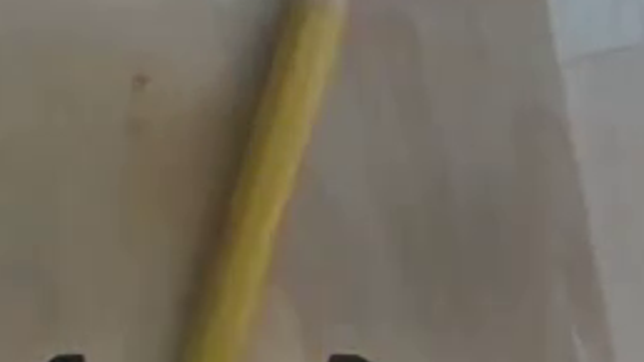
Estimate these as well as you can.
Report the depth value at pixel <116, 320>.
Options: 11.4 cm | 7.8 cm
11.4 cm
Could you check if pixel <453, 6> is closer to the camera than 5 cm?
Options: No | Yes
No
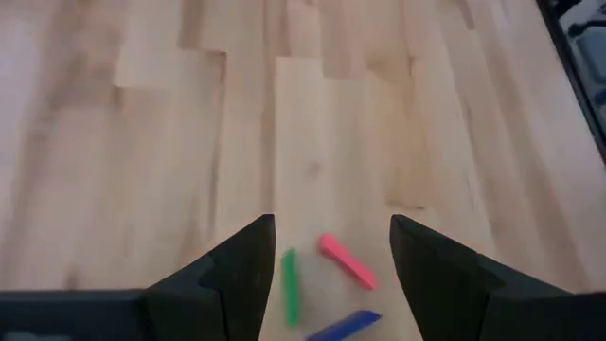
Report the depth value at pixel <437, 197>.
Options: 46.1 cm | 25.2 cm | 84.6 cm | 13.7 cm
25.2 cm
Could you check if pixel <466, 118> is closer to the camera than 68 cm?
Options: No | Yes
Yes
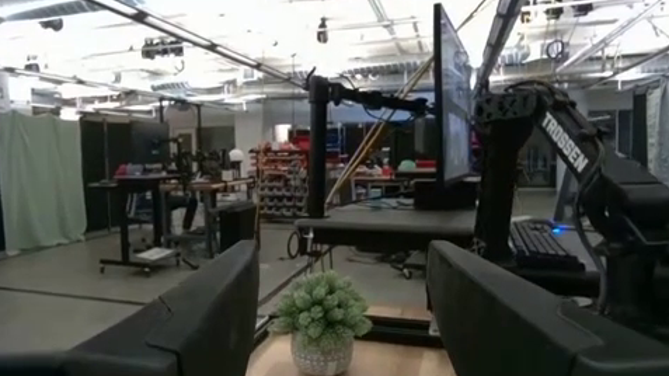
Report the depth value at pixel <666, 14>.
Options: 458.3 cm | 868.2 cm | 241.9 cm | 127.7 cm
458.3 cm
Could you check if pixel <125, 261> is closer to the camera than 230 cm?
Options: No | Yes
No
